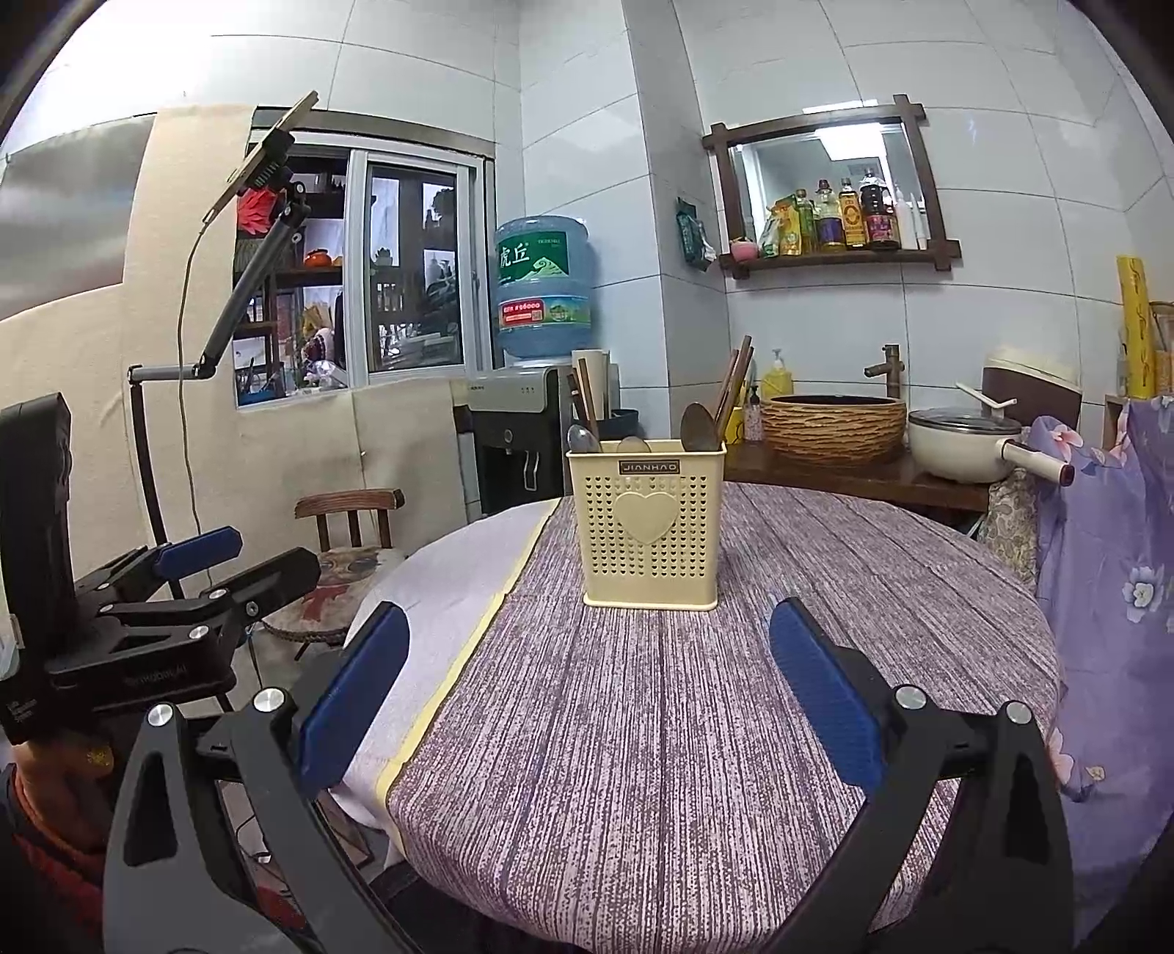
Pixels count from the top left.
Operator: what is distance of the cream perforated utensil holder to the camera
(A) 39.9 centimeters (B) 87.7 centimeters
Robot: A
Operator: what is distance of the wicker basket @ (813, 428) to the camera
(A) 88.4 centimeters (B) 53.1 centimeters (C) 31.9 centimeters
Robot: A
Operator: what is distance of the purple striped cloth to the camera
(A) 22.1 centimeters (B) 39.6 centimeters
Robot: A
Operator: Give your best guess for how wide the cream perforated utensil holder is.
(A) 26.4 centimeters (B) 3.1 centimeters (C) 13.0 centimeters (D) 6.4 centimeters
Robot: C
